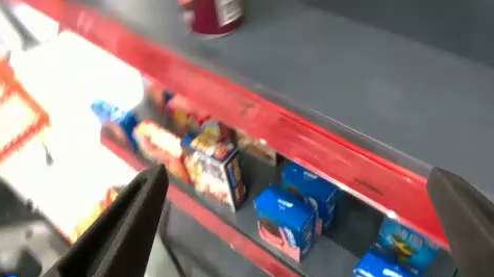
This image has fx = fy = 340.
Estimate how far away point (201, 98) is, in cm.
34.9
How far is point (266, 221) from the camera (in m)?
0.605
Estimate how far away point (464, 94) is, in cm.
28.5
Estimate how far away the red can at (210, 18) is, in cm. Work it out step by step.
Real size ≈ 5.8 cm
Opposite edges: (184, 18), (242, 18)
Size in pixels = 242 - 184 = 58 px
Distance = focal length × real size / size in pixels = 340 × 5.8 / 58 = 34.0 cm
